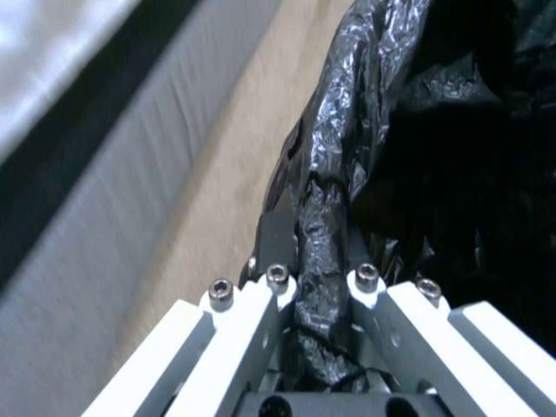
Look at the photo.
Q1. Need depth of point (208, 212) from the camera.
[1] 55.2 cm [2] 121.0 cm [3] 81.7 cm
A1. [1] 55.2 cm

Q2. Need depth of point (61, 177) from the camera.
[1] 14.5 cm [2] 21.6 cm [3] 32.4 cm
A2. [3] 32.4 cm

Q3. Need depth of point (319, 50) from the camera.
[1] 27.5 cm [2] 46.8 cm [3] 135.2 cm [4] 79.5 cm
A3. [4] 79.5 cm

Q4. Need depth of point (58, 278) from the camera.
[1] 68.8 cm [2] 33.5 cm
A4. [2] 33.5 cm

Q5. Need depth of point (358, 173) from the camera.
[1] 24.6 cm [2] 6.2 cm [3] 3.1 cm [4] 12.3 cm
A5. [4] 12.3 cm

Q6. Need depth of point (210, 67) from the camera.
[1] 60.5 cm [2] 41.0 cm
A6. [1] 60.5 cm

